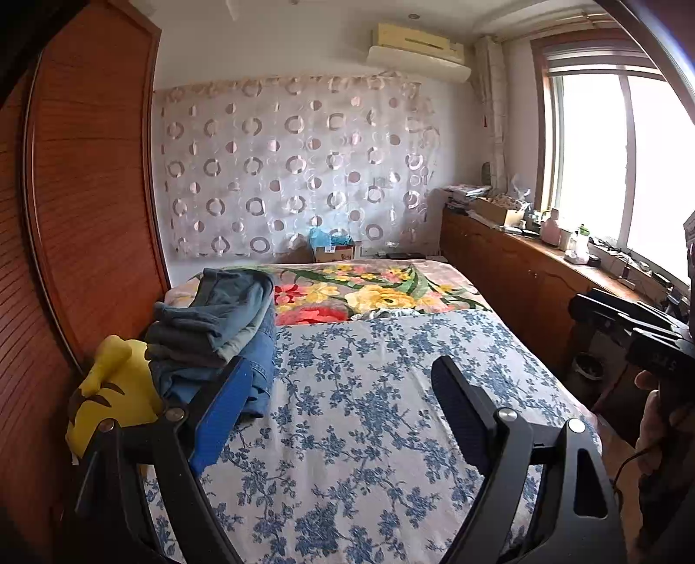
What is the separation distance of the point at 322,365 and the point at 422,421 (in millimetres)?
179

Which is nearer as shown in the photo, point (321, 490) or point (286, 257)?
point (321, 490)

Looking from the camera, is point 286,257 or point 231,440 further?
point 286,257

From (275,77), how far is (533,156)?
1953mm

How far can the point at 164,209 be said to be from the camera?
169.4 cm

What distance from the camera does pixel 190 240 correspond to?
6.075 ft

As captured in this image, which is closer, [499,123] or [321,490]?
[321,490]

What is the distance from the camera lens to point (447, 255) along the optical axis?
6.946 ft

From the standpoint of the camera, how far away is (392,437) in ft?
0.992

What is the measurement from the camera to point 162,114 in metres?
1.357

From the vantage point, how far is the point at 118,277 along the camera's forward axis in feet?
2.305

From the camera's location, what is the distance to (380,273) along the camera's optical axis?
1.353 m

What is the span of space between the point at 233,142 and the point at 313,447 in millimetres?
1964

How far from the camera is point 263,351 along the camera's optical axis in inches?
13.41

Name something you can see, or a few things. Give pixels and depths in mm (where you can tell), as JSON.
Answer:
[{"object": "low wooden cabinet", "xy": [521, 278], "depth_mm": 1374}, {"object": "window", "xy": [608, 152]}, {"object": "bright floral blanket", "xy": [369, 291], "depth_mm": 1182}]

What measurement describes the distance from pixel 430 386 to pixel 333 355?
167mm

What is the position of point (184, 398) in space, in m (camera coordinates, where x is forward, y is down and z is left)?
(0.270, 0.125, 0.187)

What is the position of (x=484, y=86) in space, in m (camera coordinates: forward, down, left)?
(1.434, -1.662, -1.151)
